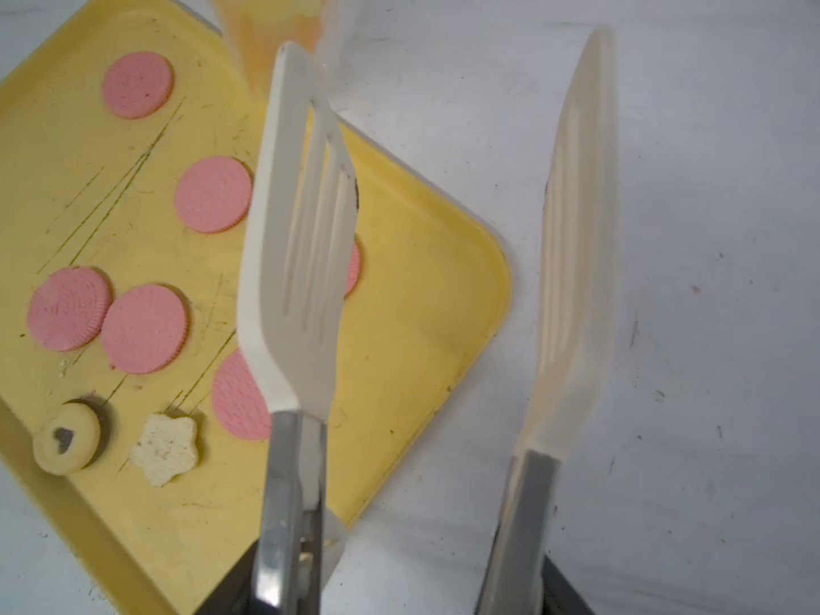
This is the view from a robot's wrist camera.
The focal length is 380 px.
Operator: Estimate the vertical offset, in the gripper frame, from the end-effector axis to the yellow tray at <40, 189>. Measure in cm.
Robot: The up/down move of the end effector in its own frame that lines it up with the yellow tray at <40, 189> is 6.3 cm up.
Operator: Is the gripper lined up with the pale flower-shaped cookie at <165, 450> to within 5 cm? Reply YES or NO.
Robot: NO
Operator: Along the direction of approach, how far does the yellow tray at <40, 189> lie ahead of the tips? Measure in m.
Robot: Looks like 0.165 m.
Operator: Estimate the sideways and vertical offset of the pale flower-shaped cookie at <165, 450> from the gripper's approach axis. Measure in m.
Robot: Go 0.105 m to the left and 0.032 m down.
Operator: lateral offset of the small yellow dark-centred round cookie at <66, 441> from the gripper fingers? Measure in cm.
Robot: It's 15.2 cm to the left.
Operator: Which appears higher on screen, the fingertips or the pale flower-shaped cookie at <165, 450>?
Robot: The pale flower-shaped cookie at <165, 450> is higher in the shot.
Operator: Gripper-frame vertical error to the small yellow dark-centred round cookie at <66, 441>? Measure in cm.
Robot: It's 3.0 cm down.
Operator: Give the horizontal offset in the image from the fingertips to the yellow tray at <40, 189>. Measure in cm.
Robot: Estimate: 20.4 cm to the left.
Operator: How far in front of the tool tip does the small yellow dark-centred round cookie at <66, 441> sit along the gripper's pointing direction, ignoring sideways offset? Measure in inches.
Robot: Estimated 2.9 in.
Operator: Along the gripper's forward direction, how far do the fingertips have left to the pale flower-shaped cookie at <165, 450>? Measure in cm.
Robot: That'd be 7.0 cm.
